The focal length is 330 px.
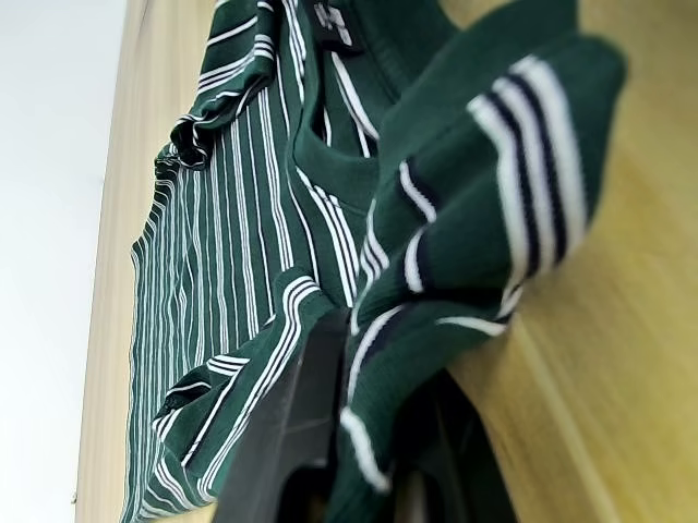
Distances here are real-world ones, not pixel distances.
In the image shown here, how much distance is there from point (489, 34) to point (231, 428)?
0.175 metres

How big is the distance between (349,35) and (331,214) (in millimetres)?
65

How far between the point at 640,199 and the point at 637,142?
0.014 meters

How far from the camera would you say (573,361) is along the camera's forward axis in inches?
3.28

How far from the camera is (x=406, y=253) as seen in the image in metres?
0.065

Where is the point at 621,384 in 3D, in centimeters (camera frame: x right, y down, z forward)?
(6.2, 2.3, 7.7)

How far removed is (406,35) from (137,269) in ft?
1.350

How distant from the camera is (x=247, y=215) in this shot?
19.6 centimetres

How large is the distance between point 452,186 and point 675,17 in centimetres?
7.1

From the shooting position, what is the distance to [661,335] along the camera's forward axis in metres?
0.072

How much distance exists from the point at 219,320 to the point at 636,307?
0.197 m

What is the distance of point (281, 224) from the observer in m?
0.163

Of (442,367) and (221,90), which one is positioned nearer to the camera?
(442,367)

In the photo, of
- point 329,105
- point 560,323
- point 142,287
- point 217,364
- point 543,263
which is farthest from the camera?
point 142,287

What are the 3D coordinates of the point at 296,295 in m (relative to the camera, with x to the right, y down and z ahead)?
(-0.025, 0.005, 0.141)

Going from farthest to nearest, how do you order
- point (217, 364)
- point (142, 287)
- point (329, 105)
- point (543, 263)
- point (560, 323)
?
point (142, 287), point (217, 364), point (329, 105), point (560, 323), point (543, 263)

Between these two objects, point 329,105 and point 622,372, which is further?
point 329,105

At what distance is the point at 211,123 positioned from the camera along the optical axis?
244 mm

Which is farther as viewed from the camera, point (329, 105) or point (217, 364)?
point (217, 364)

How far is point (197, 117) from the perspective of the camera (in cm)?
24.8

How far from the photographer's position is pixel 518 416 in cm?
8.9

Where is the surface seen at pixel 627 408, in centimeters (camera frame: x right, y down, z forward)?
(6.2, 2.9, 7.5)

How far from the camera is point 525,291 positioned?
0.300ft
